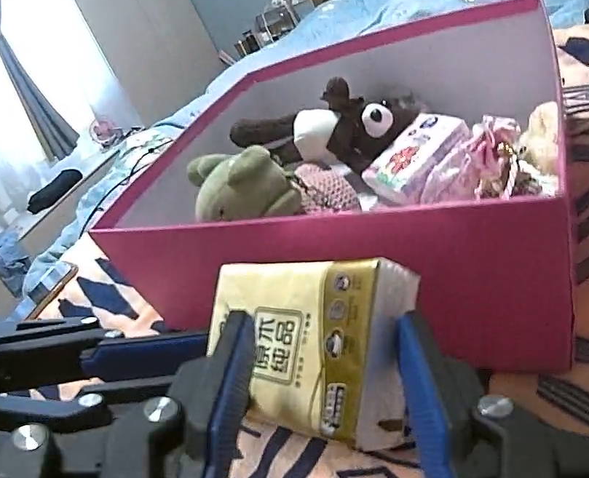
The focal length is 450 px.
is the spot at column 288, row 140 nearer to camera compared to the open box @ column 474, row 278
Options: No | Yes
No
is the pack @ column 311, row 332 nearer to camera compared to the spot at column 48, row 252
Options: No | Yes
Yes
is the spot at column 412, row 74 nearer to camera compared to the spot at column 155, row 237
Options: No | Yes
No
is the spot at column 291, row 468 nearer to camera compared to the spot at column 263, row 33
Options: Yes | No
Yes
